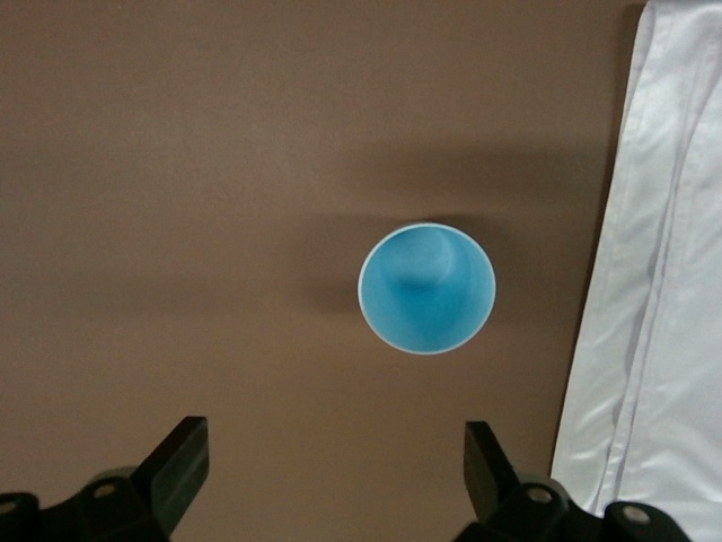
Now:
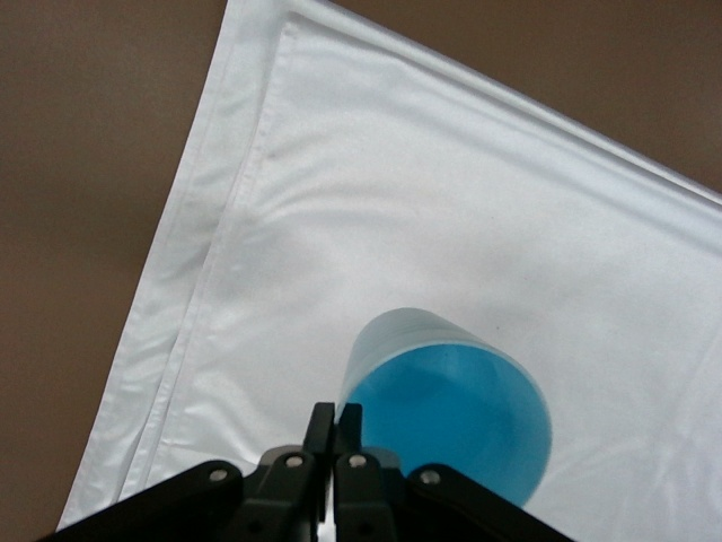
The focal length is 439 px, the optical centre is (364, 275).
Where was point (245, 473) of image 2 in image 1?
[715, 514]
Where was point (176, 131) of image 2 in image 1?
[594, 195]
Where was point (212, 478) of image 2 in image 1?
on the gripper
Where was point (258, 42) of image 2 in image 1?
[675, 73]
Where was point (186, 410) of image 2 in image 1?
[642, 463]
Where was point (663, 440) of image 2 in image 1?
out of view
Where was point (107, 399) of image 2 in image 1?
[560, 470]
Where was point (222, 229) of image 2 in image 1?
[658, 277]
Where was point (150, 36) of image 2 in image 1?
[555, 112]
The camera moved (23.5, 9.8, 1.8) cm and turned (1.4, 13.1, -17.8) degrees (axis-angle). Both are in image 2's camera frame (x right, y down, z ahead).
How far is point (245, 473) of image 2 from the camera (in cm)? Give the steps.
In image 1: (715, 514)
Lens distortion: small
With the camera's turn undone = (715, 514) rotated by (-1.4, -13.1, 17.8) degrees = (502, 570)
Disparity in x = 502 - 245 = 257 px
Pixels from centre = 502 - 364 = 138 px
Depth = (focal length * move right - pixels from centre * move ahead) / disparity = (439 * 23.5 - 138 * 1.8) / 257 = (10316.5 - 248.4) / 257 = 10068.1 / 257 = 39.2 cm
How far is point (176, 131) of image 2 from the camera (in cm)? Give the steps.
In image 1: (594, 195)
Lens distortion: small
With the camera's turn undone = (594, 195) rotated by (-1.4, -13.1, 17.8) degrees = (489, 265)
Disparity in x = 489 - 176 = 313 px
Pixels from centre = 489 - 364 = 125 px
Depth = (focal length * move right - pixels from centre * move ahead) / disparity = (439 * 23.5 - 125 * 1.8) / 313 = (10316.5 - 225) / 313 = 10091.5 / 313 = 32.2 cm
